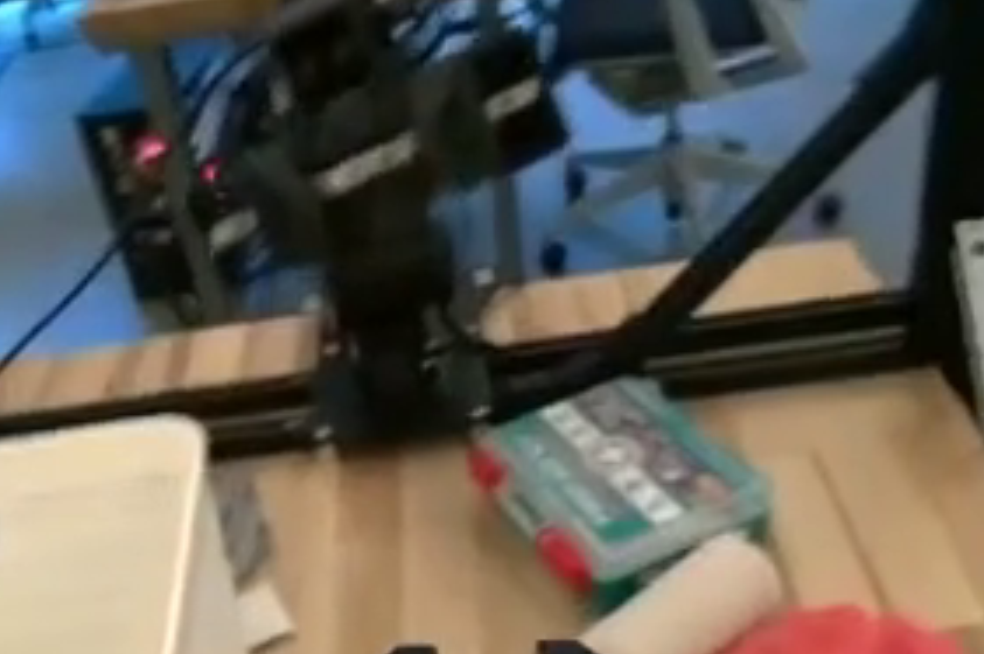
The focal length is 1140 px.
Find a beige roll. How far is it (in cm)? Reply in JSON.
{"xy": [719, 589], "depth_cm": 59.1}
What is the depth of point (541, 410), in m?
0.729
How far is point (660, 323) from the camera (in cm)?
76.3
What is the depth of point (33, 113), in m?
4.354
